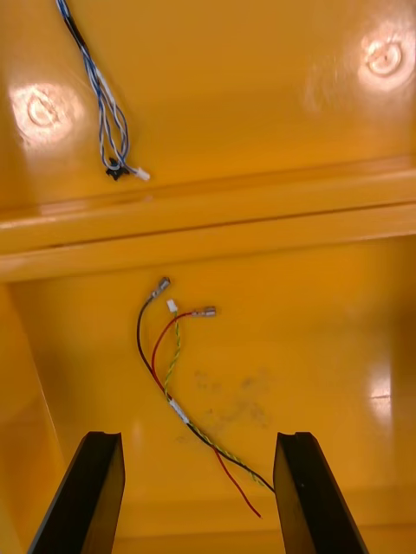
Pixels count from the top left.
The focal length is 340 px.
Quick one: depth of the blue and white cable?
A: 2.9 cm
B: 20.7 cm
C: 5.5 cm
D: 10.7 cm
B
